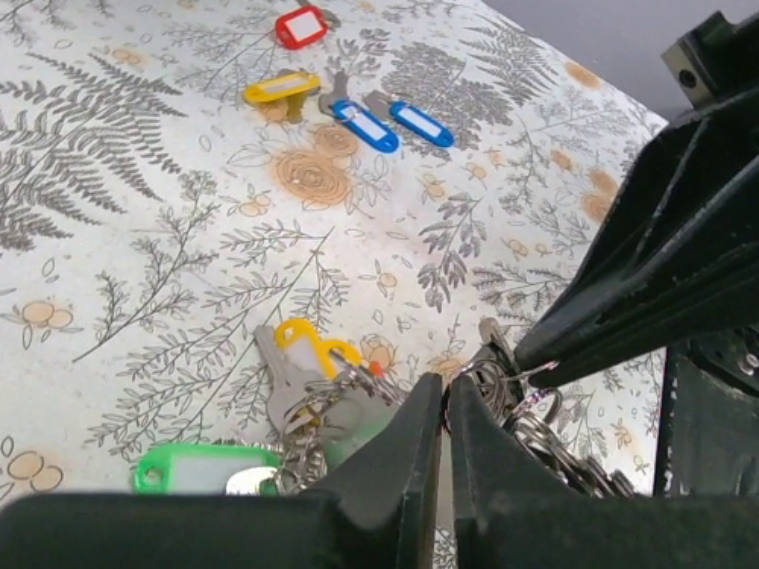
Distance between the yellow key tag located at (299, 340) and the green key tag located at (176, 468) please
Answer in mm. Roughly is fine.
Roughly 72 mm.
